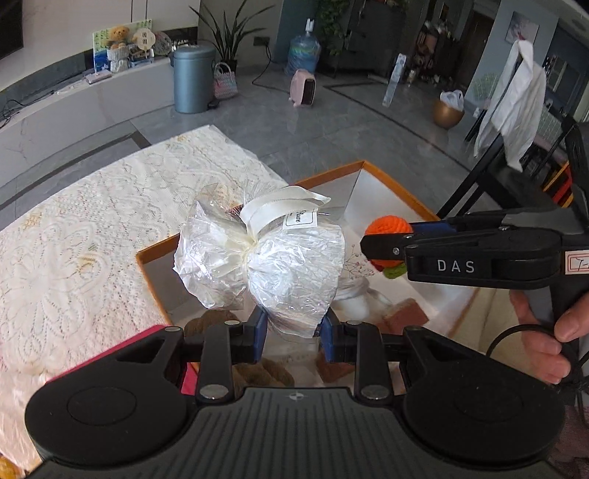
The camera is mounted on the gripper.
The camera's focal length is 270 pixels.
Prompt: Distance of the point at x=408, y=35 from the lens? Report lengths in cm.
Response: 249.1cm

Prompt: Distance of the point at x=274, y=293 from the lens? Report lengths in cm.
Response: 12.6cm

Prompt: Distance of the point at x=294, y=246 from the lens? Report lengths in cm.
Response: 12.5cm

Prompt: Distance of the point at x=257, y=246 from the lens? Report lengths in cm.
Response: 13.1cm

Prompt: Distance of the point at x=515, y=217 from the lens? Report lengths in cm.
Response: 14.2cm

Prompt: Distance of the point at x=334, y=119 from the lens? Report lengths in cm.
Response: 161.3cm

